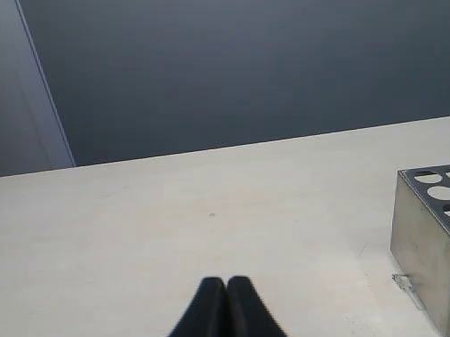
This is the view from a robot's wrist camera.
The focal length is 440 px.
Along the tool's pointing axis, how far past the tip is the rack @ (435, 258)?
19.8 centimeters in the pointing direction.
does the gripper need to shift left to line up with the rack
(Y/N)
N
